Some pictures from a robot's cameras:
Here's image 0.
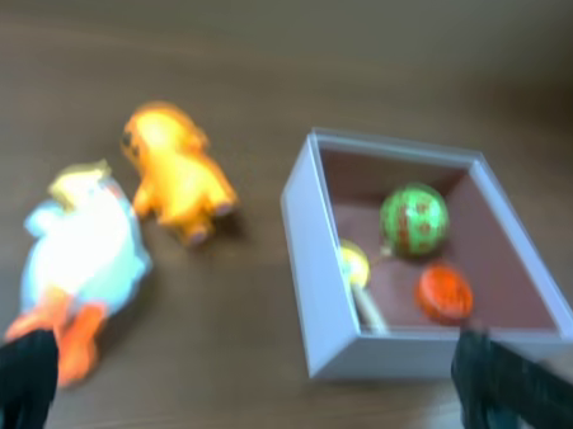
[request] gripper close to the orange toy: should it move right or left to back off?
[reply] Right
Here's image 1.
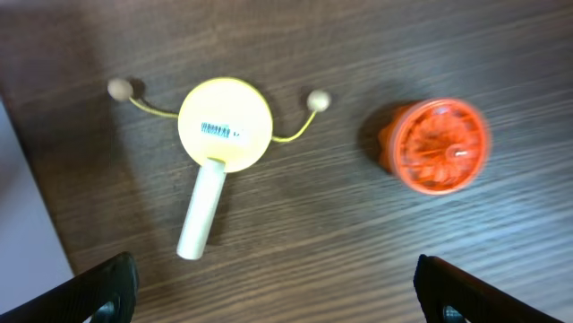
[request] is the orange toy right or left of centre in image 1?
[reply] Right
